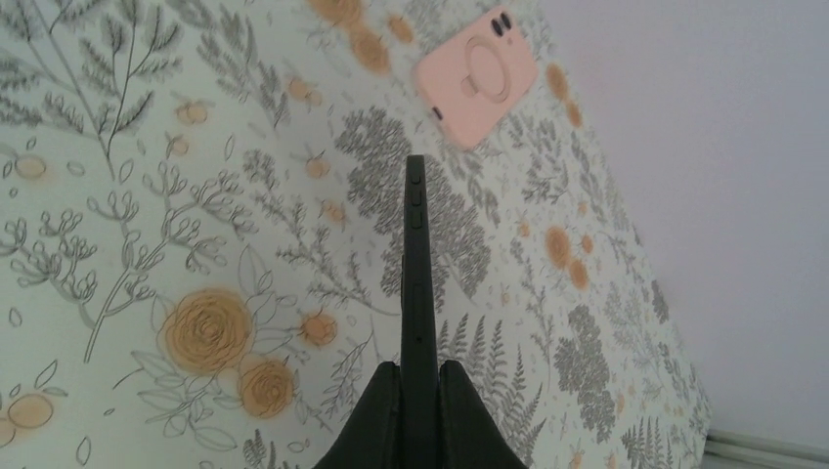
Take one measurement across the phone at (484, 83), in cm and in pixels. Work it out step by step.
Physical size ≈ 7.4 cm
Edge pixels: (452, 38), (505, 113)
Size in the image = √((505 - 452)² + (113 - 38)²) = 92 px
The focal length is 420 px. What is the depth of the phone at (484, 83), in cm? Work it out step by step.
Distance from the camera = focal length · physical size / size in the image = 420 · 7.4 / 92 = 33.8 cm
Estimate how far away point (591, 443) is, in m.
0.38
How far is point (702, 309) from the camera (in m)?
0.51
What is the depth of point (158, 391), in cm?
18.0
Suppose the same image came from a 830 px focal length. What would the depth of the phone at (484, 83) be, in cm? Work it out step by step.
Distance from the camera = focal length · physical size / size in the image = 830 · 7.4 / 92 = 66.8 cm
